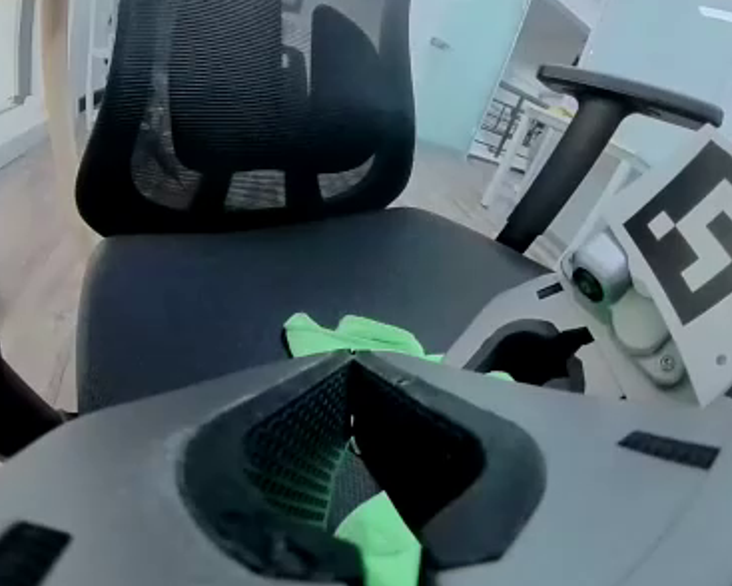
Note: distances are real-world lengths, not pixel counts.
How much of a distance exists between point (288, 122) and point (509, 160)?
2.01 metres

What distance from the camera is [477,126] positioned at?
2.67 m

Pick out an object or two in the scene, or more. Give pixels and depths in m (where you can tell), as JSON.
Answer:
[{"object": "green scrap", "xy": [385, 555]}, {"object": "seat", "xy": [216, 284], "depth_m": 0.238}]

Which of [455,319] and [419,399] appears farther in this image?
[455,319]

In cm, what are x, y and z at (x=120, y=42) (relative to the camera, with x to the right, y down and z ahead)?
(-22.5, -20.8, 16.0)

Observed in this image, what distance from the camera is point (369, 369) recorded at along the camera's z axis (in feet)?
0.34

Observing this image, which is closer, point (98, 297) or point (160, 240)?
point (98, 297)

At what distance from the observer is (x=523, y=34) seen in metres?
2.08

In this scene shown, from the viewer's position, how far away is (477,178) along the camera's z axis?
2.50 m

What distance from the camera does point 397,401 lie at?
0.09 metres

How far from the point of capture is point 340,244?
343mm

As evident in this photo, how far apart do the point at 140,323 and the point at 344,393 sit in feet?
0.52

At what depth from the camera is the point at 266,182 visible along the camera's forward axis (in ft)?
1.24

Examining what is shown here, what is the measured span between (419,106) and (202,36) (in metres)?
2.69

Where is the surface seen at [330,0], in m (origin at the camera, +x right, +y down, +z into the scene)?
(-0.047, -0.388, 0.282)

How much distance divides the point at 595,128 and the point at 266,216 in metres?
0.46

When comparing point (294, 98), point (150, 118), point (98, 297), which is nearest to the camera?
point (98, 297)

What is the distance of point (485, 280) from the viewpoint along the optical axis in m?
0.34
